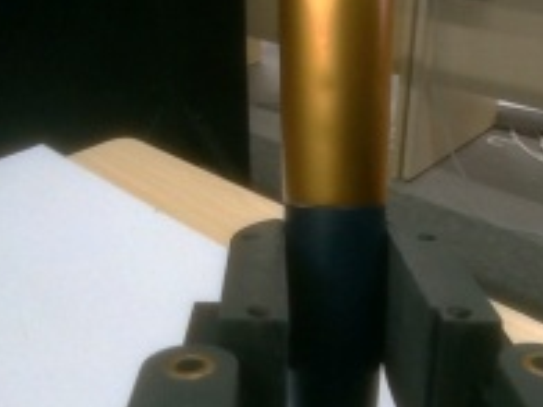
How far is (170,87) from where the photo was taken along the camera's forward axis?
1.299m

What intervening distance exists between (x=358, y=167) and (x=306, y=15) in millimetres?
22

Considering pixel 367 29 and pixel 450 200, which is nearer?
pixel 367 29

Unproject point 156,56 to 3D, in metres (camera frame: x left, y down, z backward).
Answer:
(0.234, -0.299, -1.245)

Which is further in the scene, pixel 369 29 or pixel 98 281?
pixel 98 281

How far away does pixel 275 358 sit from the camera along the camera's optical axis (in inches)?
2.71

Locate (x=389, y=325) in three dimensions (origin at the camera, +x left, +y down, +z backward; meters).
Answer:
(-0.018, 0.018, -0.088)

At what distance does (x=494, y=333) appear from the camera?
7.1 centimetres

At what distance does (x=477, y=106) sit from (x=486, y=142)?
173mm

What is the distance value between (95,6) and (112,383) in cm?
89.9

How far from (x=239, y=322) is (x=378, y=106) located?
0.116 ft

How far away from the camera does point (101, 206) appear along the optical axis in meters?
0.516

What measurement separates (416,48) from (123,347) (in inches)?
61.58

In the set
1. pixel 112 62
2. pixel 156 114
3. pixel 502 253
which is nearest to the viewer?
pixel 112 62

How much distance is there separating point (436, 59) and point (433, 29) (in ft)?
0.288

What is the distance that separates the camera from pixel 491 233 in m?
1.791

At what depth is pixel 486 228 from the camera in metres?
1.817

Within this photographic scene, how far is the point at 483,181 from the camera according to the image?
2.037 meters

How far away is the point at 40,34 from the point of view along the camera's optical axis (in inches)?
39.63

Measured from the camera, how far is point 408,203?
1923mm

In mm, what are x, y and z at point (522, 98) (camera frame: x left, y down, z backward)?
(-684, -286, -1644)

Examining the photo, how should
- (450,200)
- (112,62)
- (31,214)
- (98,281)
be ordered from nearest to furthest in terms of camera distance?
(98,281) < (31,214) < (112,62) < (450,200)
